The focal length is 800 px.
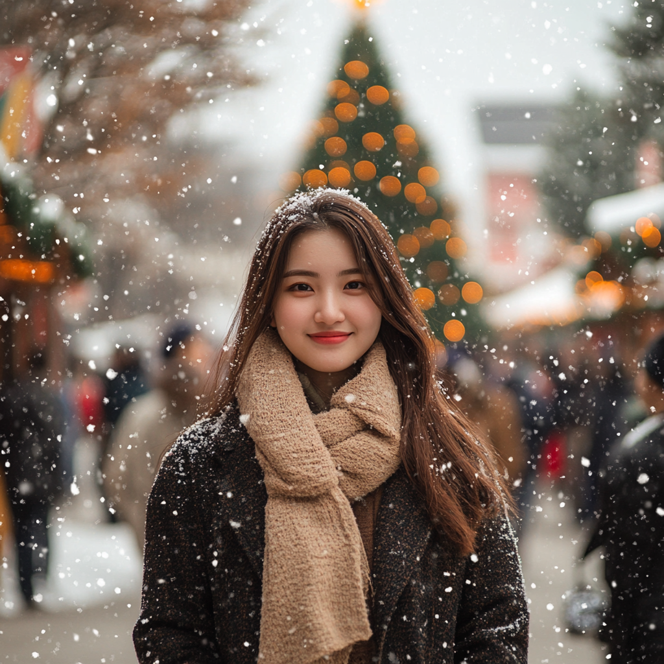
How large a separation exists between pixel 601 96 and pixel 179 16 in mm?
16067

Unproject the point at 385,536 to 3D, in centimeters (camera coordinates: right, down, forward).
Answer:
(12, 44, 173)

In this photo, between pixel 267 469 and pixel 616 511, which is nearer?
pixel 267 469

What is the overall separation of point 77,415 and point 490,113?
45979 millimetres

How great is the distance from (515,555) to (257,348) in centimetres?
75

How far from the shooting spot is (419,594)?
1711 mm

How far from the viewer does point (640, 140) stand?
18.1 metres

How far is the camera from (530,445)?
7.20 metres

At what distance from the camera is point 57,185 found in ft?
28.7

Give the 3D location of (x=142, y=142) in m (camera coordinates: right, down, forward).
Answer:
(-2.32, -2.31, 9.83)

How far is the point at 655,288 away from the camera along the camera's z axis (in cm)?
984

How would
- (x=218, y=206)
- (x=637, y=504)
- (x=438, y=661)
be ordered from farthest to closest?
(x=218, y=206)
(x=637, y=504)
(x=438, y=661)

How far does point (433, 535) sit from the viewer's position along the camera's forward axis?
1789 mm

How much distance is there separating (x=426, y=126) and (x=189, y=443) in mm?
8626

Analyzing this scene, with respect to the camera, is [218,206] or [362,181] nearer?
[362,181]

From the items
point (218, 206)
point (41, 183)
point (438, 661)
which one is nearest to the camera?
point (438, 661)

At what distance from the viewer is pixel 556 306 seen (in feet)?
42.4

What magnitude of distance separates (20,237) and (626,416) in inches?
203

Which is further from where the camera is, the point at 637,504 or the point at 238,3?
the point at 238,3

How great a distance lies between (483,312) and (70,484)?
17.6ft

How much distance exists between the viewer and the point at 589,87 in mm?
22766

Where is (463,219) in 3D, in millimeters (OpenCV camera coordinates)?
(1699, -1448, 10352)

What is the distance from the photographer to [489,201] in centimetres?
4962
